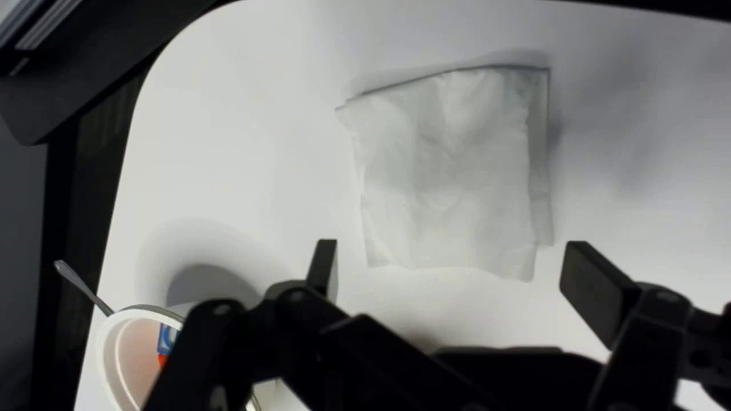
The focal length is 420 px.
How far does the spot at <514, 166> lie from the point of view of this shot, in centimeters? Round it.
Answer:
approximately 22 centimeters
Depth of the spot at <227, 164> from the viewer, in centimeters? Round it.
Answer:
approximately 29 centimeters
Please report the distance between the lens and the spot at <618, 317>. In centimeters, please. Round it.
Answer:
approximately 13 centimeters
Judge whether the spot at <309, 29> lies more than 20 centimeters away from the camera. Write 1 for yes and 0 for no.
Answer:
1
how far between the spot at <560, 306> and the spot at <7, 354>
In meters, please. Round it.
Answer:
approximately 2.30 meters
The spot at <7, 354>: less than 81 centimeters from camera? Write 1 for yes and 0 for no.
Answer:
0
